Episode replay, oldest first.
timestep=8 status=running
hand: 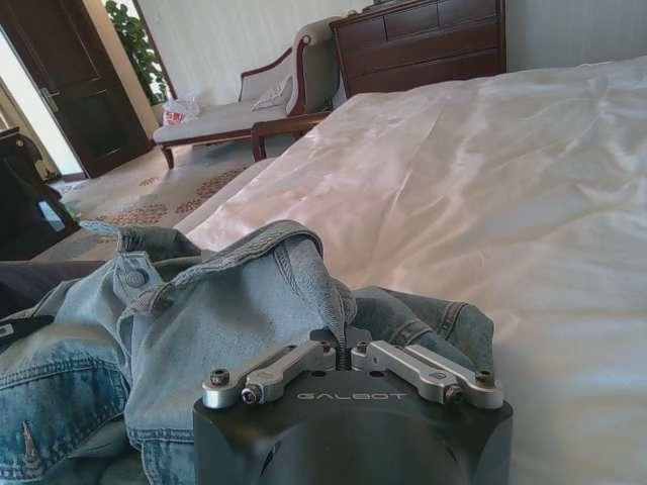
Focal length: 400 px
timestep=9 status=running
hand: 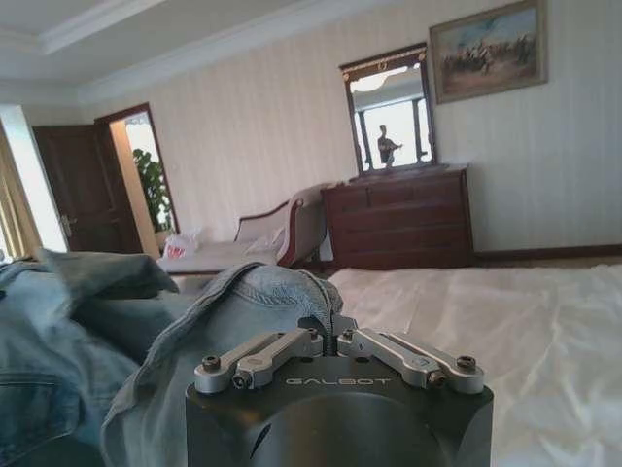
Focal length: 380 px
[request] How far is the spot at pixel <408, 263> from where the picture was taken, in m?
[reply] approximately 3.119 m
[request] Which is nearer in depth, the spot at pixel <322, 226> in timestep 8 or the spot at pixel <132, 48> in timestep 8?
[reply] the spot at pixel <322, 226> in timestep 8
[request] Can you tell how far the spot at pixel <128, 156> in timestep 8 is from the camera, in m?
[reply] approximately 4.759 m
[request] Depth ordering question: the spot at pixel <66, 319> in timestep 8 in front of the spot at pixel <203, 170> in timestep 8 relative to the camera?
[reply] yep
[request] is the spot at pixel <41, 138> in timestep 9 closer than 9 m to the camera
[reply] yep
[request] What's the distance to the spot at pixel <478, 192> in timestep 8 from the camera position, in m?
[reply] approximately 0.675 m
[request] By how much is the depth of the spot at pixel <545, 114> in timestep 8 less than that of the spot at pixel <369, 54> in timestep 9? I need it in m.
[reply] 2.322 m
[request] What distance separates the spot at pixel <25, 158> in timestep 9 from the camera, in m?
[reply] approximately 4.190 m
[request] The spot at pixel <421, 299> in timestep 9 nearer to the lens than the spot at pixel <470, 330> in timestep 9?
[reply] nope
